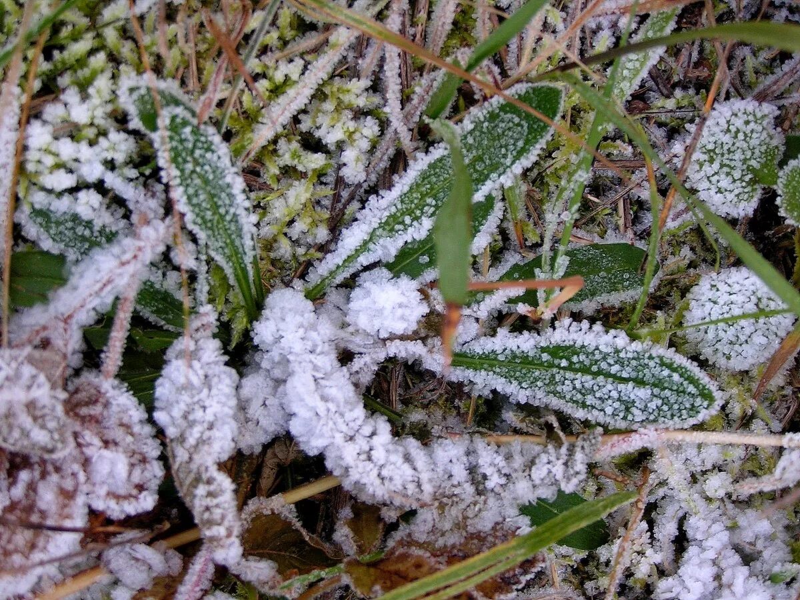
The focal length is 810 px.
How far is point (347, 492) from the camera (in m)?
0.143
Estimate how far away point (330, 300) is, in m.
0.146
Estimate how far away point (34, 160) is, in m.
0.129
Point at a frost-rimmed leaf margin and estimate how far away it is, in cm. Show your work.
Location: (591, 375)
Endpoints: (453, 353), (720, 399)
Span in the image = √((720 - 453)² + (399 - 353)²) = 271 px
Actual span ≈ 4.8 cm
Distance from the camera = focal length · actual span / span in the image = 810 · 4.8 / 271 = 14.3 cm
